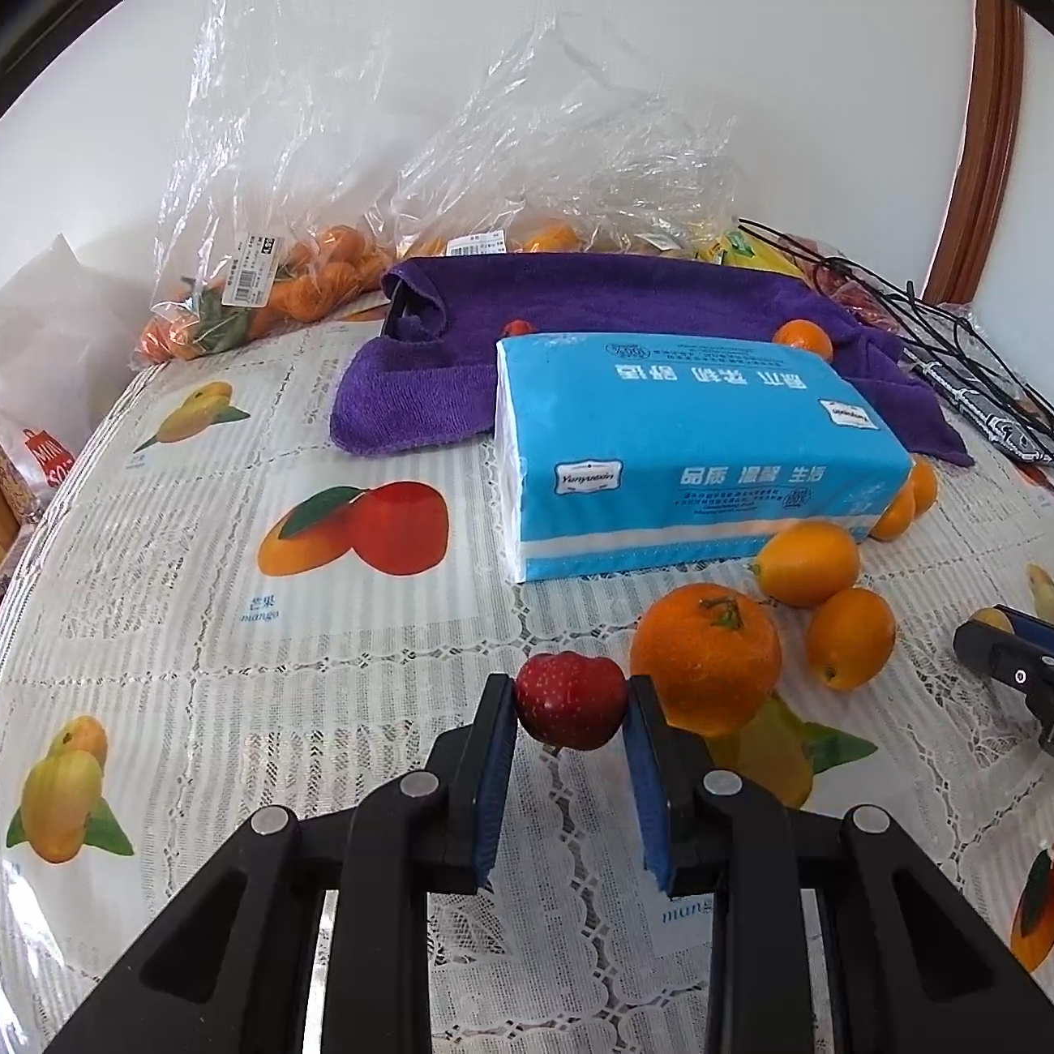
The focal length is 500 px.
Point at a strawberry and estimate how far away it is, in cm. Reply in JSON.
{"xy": [573, 702], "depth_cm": 10.3}
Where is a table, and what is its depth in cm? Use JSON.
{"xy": [170, 614], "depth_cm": 15.5}
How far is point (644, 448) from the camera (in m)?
0.14
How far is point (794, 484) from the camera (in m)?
0.16
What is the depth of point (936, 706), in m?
0.15
